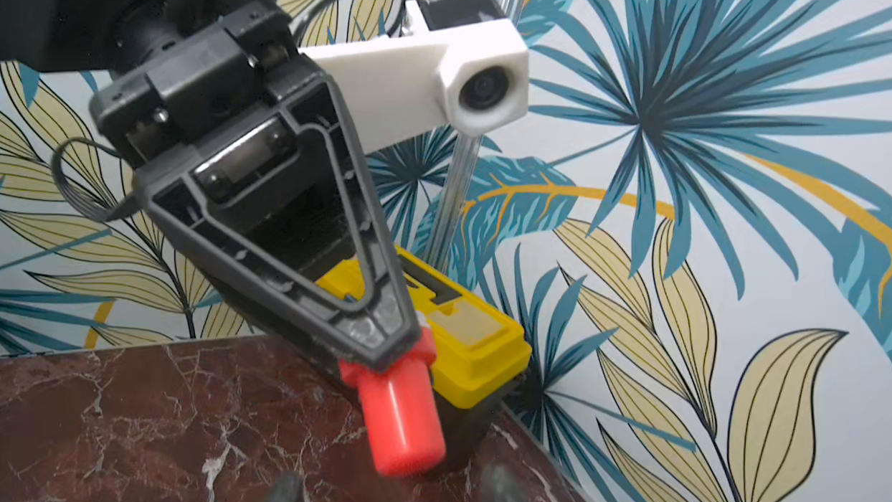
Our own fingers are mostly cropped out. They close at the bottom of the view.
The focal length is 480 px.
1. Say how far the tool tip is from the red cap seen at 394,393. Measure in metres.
roughly 0.025 m
